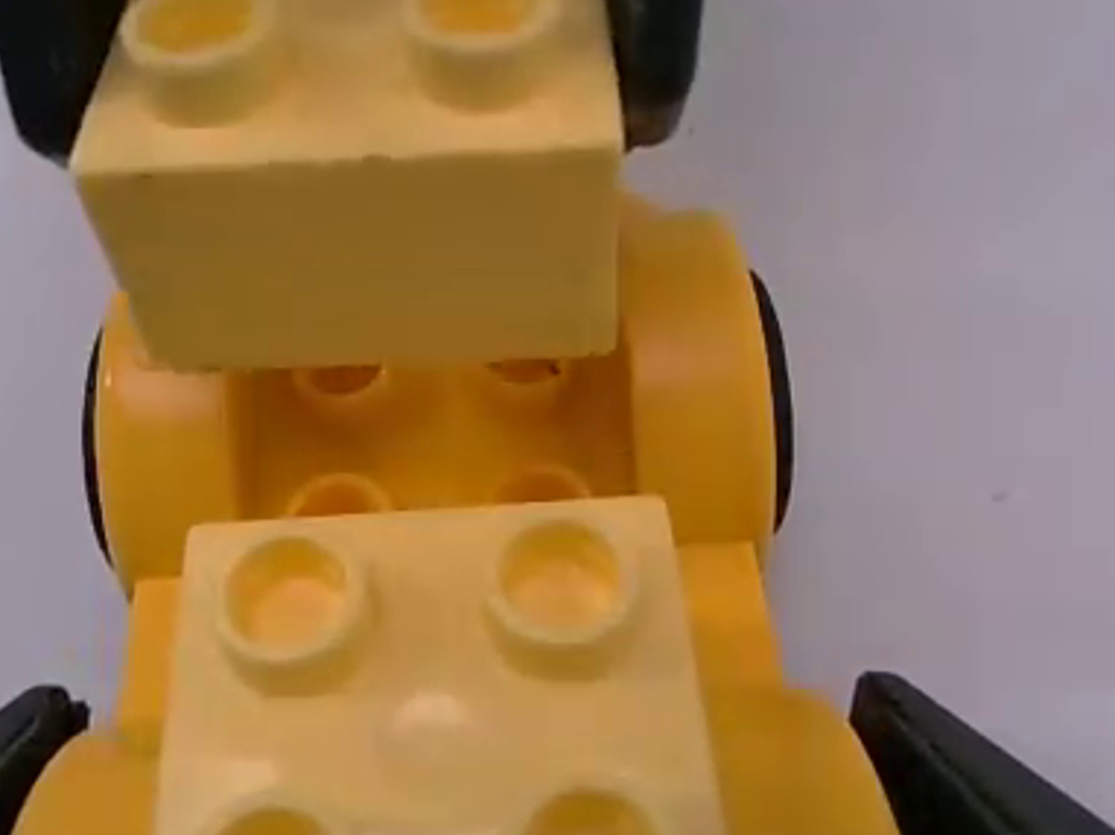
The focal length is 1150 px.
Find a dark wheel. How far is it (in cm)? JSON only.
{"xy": [769, 316], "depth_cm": 10.4}
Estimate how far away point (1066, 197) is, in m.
0.144
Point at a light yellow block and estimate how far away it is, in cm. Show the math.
Location: (439, 798)
Edges: (164, 757), (710, 757)
Size in the image = 710 - 164 = 546 px
True size ~ 3.2 cm
Distance = focal length * true size / size in the image = 1150 * 3.2 / 546 = 6.7 cm
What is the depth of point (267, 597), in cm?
7.4
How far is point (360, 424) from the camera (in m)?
0.102
